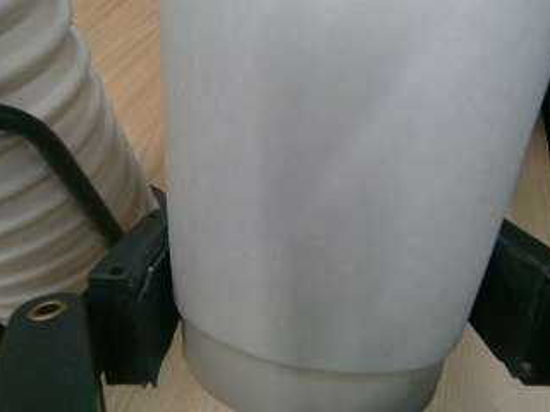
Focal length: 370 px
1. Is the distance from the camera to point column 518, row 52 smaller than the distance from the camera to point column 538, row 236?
yes
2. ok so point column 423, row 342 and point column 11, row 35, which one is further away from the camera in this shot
point column 11, row 35
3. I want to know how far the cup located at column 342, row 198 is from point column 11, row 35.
87 mm
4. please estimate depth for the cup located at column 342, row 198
53 mm
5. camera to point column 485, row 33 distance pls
45 mm
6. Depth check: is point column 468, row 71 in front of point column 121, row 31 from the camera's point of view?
yes
